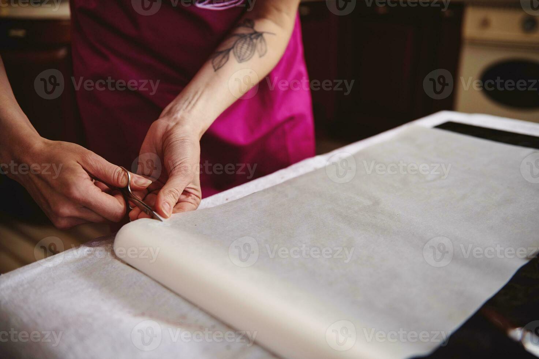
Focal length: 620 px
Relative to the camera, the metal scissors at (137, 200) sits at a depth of 72 centimeters.
